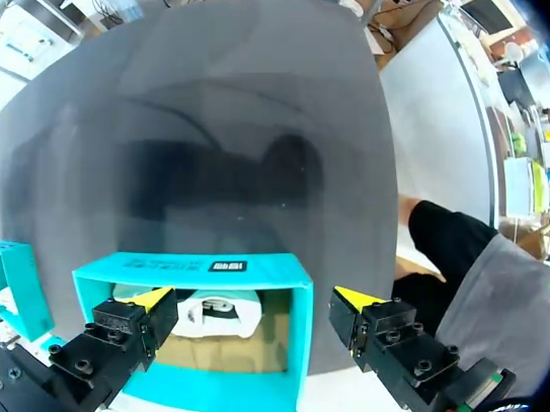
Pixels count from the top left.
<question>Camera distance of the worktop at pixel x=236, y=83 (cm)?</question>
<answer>about 36.6 centimeters</answer>
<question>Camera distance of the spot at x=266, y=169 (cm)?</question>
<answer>about 37.8 centimeters</answer>
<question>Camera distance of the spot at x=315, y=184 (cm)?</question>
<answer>about 38.7 centimeters</answer>
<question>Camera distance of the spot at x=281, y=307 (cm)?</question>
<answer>about 38.3 centimeters</answer>
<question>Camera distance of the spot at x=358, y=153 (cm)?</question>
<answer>about 39.2 centimeters</answer>
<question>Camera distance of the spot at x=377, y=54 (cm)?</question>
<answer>about 112.1 centimeters</answer>
